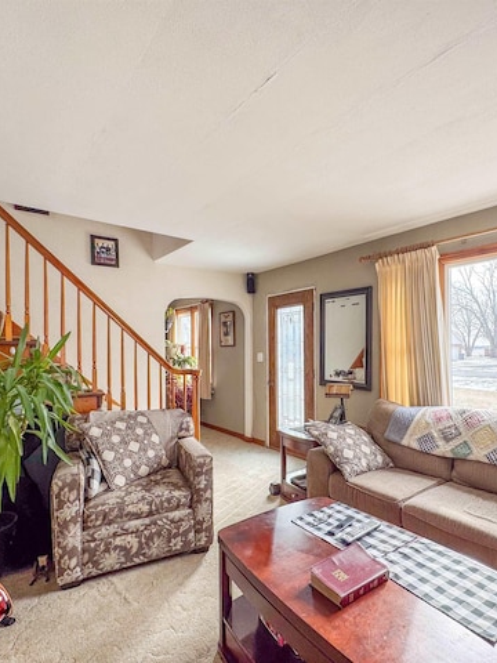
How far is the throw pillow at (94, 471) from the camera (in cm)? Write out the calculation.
Edges: (86, 444), (92, 498)
Actual span ≈ 32.9 cm
Span in pixels = √((92 - 86)² + (498 - 444)²) = 54 px
Focal length ≈ 380 px
Distance = focal length · actual span / span in pixels = 380 · 32.9 / 54 = 231.5 cm
